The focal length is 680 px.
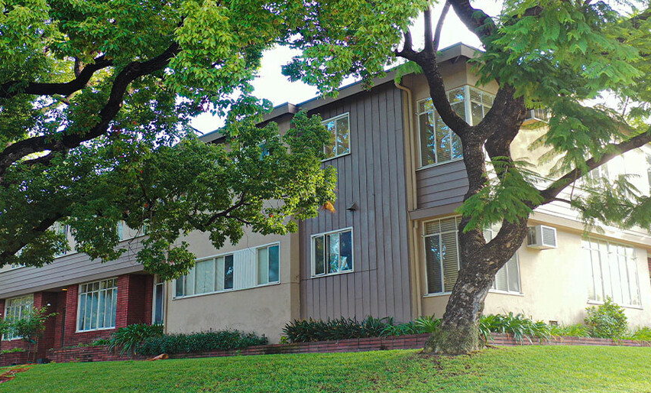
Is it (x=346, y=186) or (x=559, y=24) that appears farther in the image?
(x=346, y=186)

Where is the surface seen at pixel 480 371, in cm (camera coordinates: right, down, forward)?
(240, 273, 1044)

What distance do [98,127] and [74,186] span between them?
1405 millimetres

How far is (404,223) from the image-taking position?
55.0 ft

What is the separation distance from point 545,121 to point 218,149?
7.26 m

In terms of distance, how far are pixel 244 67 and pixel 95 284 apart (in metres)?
20.4

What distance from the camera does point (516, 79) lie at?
9773 mm

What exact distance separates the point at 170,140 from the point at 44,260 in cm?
410

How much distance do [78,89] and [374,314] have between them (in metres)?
8.71

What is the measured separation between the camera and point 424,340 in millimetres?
14209

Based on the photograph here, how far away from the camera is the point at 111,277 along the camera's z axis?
2644cm

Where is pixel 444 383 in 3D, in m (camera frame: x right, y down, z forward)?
(1.78, 2.80, 10.04)

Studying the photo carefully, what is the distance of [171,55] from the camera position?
1140 cm

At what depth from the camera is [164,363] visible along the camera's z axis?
1710 cm

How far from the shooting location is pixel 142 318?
25.5m

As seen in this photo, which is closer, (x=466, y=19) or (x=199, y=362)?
(x=466, y=19)

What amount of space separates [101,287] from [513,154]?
1780 cm

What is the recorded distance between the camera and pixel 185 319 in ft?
73.1

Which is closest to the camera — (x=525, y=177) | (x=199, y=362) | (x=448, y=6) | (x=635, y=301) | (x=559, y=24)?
(x=559, y=24)

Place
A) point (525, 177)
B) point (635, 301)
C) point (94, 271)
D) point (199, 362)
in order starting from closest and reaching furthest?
point (525, 177) < point (199, 362) < point (635, 301) < point (94, 271)

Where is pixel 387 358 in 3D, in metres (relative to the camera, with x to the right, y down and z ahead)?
(1.13, 2.95, 12.17)

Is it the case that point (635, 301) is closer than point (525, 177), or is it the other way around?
point (525, 177)

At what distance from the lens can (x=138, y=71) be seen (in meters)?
12.0
